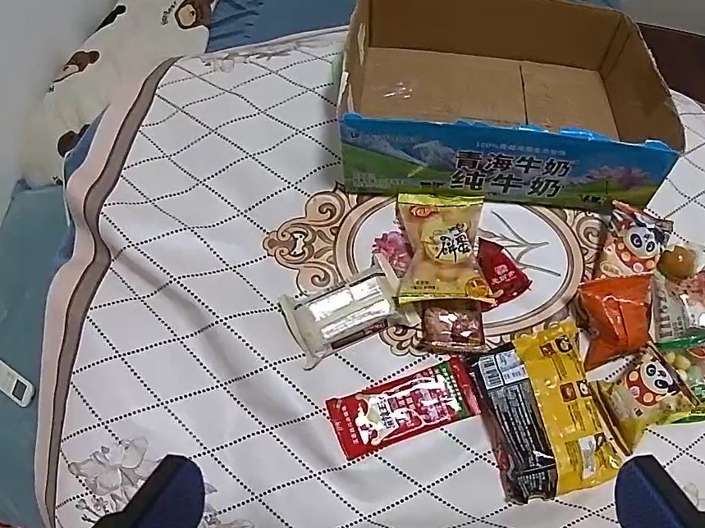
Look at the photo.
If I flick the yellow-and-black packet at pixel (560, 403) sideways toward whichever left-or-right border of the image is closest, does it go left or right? right
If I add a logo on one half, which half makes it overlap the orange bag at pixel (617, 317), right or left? right
